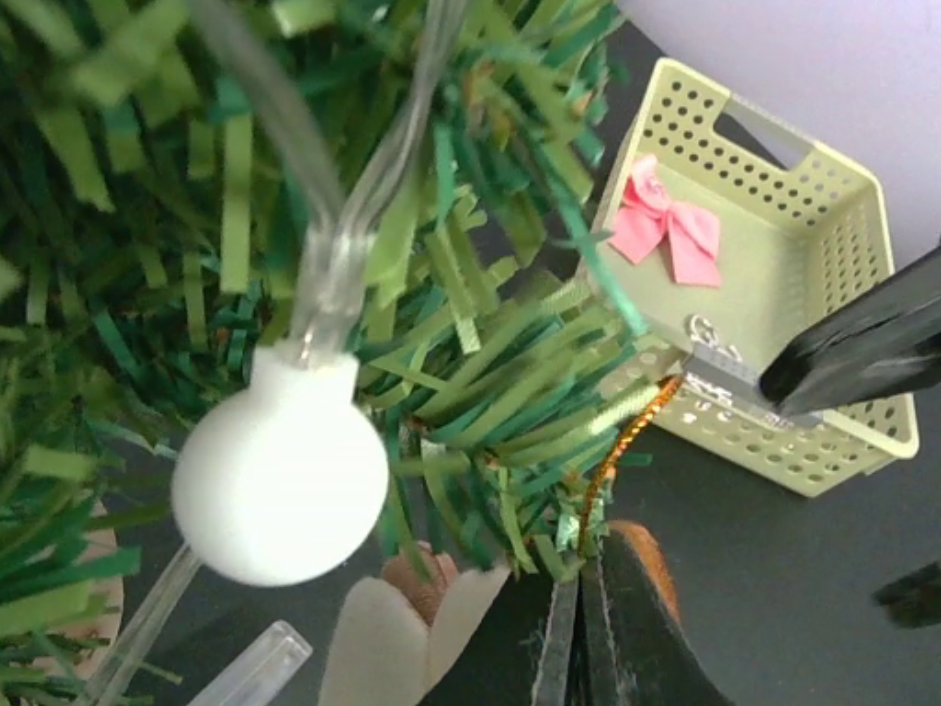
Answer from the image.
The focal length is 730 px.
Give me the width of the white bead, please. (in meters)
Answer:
about 0.015 m
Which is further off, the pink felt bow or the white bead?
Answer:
the pink felt bow
